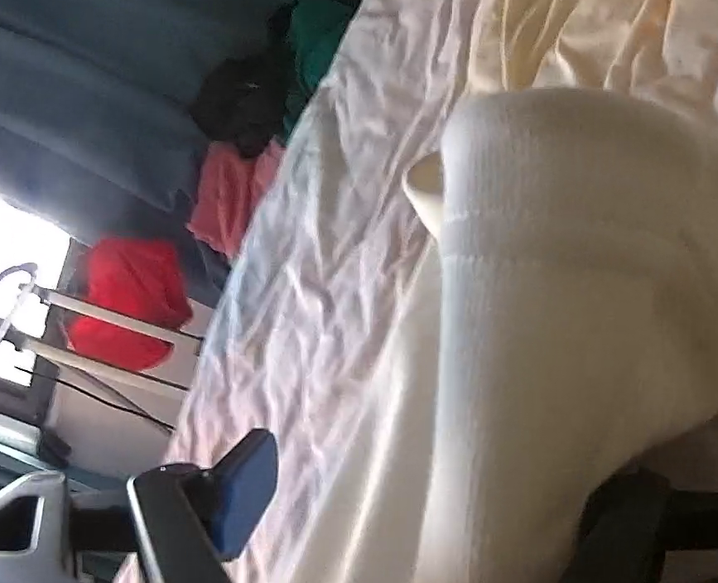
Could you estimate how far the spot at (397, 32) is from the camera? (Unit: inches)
19.8 in.
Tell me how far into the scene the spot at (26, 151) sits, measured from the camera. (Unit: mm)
1406 mm.
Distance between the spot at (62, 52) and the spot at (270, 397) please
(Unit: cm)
132.1 cm.
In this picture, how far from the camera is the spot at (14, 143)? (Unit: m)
1.390 m.
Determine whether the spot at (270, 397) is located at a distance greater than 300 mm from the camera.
Yes.
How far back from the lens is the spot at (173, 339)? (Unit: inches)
53.9 in.
